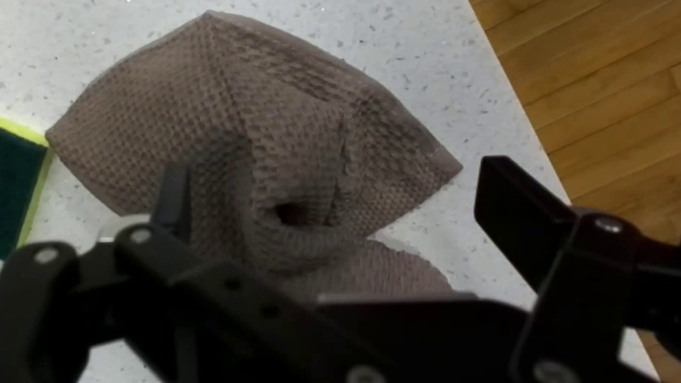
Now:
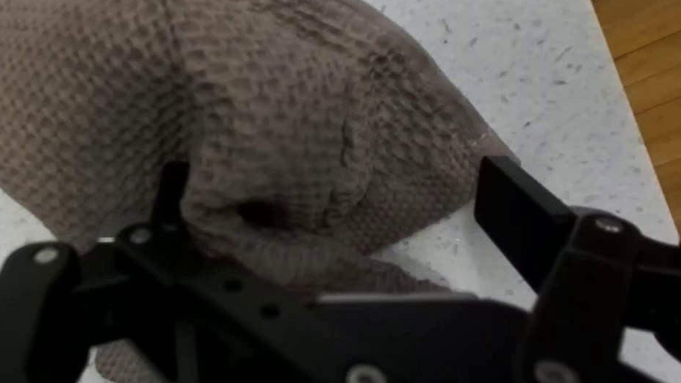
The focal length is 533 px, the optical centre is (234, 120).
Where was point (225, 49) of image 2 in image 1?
[263, 108]
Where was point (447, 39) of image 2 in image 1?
[407, 87]
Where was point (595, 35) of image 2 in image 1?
[503, 80]
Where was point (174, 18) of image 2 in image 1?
[232, 90]
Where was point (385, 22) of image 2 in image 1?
[365, 78]
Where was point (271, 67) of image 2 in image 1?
[291, 116]
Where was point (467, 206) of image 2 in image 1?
[431, 198]
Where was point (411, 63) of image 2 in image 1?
[385, 104]
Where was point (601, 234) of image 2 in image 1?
on the gripper
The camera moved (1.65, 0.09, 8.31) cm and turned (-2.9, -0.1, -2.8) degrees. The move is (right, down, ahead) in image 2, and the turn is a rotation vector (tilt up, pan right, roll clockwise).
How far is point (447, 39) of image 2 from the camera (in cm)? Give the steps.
In image 1: (407, 87)
Lens distortion: small
Corrected for the turn = (407, 87) rotated by (2.9, 0.1, 2.8) degrees = (411, 68)
Shift in x = 411 - 447 = -36 px
Pixels from centre = 411 - 234 = 177 px
Depth = (focal length * move right - pixels from centre * move ahead) / shift = (533 * 1.65 - 177 * 8.31) / (-36) = (879.45 - 1470.87) / (-36) = -591.42 / (-36) = 16.4 cm
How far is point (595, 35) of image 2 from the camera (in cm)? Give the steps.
In image 1: (503, 80)
Lens distortion: small
Corrected for the turn = (503, 80) rotated by (2.9, 0.1, 2.8) degrees = (508, 66)
Shift in x = 508 - 595 = -87 px
Pixels from centre = 508 - 234 = 274 px
Depth = (focal length * move right - pixels from centre * move ahead) / shift = (533 * 1.65 - 274 * 8.31) / (-87) = (879.45 - 2276.94) / (-87) = -1397.49 / (-87) = 16.1 cm
